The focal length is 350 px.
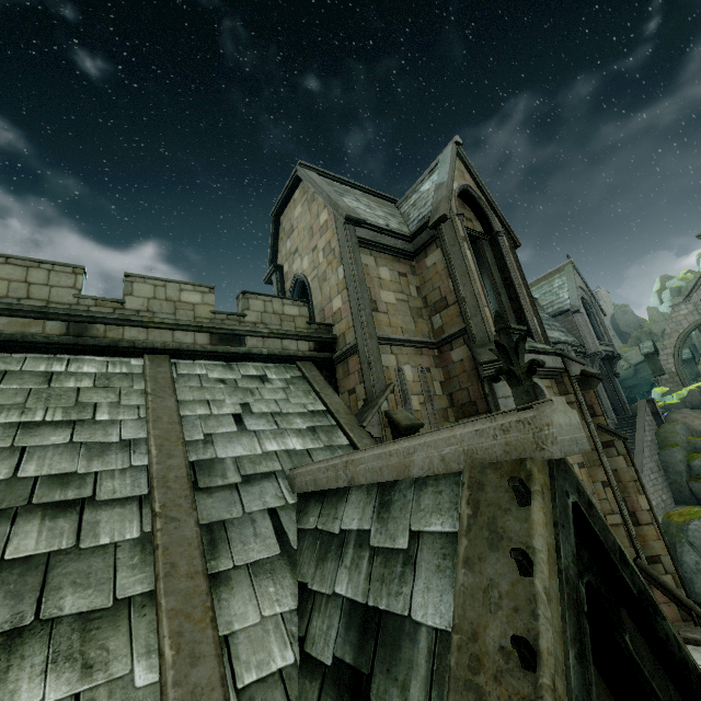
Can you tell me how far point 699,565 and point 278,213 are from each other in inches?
1036

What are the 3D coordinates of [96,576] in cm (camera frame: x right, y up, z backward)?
(-309, -275, -427)

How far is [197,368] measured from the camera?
9070mm

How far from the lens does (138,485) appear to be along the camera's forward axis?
5.54 meters

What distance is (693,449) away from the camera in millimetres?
23906

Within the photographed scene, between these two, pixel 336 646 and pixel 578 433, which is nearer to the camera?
pixel 578 433

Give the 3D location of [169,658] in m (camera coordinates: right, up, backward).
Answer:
(-1.90, -3.24, -3.68)

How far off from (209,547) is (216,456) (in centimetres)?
184

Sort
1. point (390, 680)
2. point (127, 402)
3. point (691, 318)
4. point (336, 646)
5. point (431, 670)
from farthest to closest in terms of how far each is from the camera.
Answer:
point (691, 318)
point (127, 402)
point (336, 646)
point (390, 680)
point (431, 670)

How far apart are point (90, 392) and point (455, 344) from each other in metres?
9.63

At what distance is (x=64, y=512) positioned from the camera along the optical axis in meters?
4.83

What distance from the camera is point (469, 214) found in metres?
14.0

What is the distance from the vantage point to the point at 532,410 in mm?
2936

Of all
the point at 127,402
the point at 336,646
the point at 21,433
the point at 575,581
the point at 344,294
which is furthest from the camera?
the point at 344,294

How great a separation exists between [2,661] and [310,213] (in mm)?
13885

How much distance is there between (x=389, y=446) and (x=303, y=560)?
2273mm

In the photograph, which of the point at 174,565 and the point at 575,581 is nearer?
the point at 575,581

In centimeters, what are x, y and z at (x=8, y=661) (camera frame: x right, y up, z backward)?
(-333, -302, -341)

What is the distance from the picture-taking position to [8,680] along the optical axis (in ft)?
10.8

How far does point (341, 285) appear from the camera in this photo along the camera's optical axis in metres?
11.9

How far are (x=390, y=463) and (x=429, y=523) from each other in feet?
2.88

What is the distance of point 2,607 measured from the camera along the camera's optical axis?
375cm

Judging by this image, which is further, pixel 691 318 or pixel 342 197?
pixel 691 318
